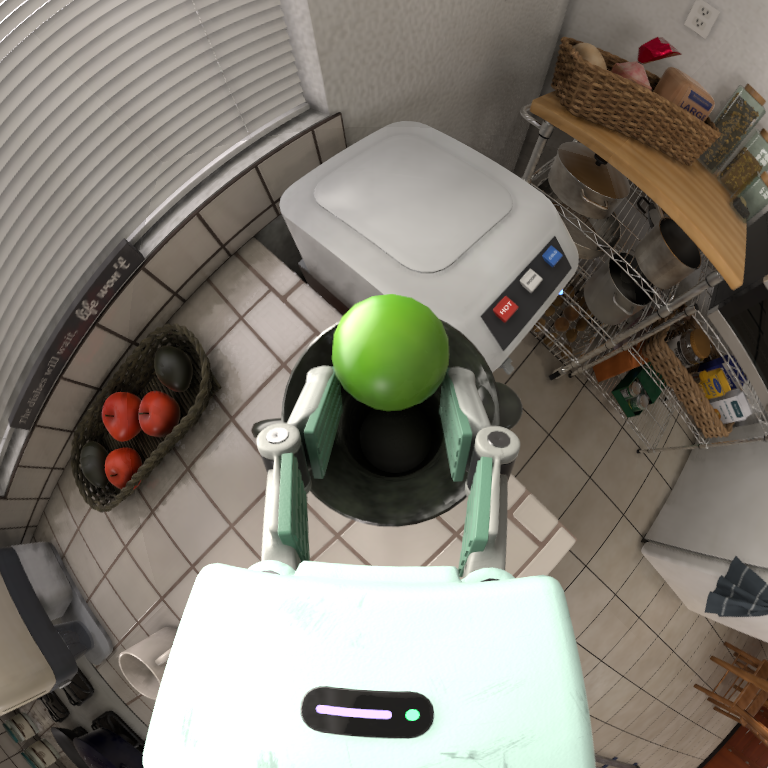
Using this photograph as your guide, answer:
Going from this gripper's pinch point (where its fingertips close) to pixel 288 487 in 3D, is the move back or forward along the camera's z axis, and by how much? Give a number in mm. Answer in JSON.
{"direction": "back", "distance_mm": 51}

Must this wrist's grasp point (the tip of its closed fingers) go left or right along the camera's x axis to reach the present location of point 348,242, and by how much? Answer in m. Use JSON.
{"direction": "left", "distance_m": 0.044}

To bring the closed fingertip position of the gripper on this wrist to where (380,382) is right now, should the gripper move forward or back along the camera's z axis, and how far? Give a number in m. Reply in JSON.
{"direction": "back", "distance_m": 0.019}

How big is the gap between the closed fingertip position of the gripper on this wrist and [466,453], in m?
0.04

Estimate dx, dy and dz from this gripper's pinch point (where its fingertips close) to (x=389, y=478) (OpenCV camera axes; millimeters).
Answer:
(1, 54, 81)

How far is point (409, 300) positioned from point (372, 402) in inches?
1.64

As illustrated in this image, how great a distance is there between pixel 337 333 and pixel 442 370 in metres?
0.04

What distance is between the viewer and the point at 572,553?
3.856 ft

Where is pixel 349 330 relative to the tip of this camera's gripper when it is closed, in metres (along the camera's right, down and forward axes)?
(-0.015, -0.030, -0.017)

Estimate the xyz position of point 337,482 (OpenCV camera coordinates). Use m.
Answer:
(-0.025, 0.054, 0.173)

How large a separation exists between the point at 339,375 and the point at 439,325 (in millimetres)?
44

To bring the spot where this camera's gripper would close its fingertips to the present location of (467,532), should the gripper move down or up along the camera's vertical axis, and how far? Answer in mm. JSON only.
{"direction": "down", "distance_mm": 31}

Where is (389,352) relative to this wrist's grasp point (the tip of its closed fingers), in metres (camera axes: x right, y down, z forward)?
(-0.001, -0.021, -0.023)

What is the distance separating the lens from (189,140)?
12.38 inches

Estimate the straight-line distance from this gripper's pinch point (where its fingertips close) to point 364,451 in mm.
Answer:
295

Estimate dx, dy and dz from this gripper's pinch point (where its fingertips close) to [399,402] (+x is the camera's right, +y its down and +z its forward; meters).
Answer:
(0.003, -0.003, -0.011)

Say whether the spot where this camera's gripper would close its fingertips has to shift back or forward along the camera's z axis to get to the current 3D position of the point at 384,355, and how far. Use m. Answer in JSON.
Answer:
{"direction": "back", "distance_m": 0.023}

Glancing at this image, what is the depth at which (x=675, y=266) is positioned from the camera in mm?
528

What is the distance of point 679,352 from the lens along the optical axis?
76.1 cm

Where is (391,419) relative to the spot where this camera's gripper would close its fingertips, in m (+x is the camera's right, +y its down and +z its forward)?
(0.007, 0.036, 0.290)
